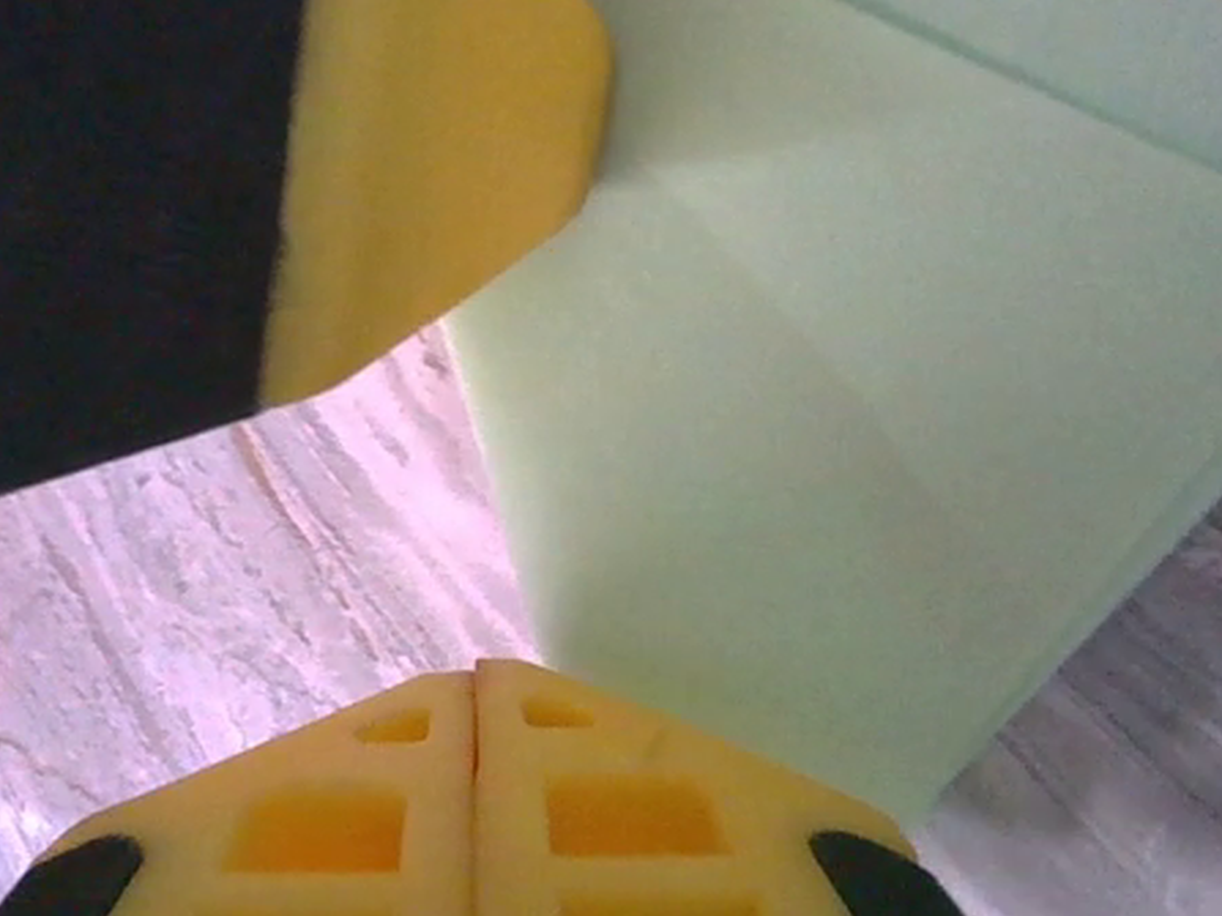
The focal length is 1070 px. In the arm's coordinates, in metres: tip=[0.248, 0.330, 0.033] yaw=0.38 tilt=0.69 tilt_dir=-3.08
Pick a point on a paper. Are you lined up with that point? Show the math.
Paper: at (900, 397)
Where the gripper would land if lowered straight down: (573, 642)
Error right in the picture ≈ 0.029 m
Error up in the picture ≈ 0.032 m
Picture right, in the arm's axes = (cos(yaw), sin(yaw)) = (cos(0.38), sin(0.38)) = (0.929, 0.371)
Picture up, in the arm's axes = (-sin(yaw), cos(yaw)) = (-0.371, 0.929)
Move = error right × picture right + error up × picture up = 0.029 × (0.929, 0.371) + 0.032 × (-0.371, 0.929) = (0.015, 0.040) m
New position = tip + move = (0.248, 0.330) + (0.015, 0.040) = (0.263, 0.370) m
Length of the move = √(0.015² + 0.040²) = 0.043 m
Lined up (within 0.02 m)? 0.043 ≥ 0.02, so no
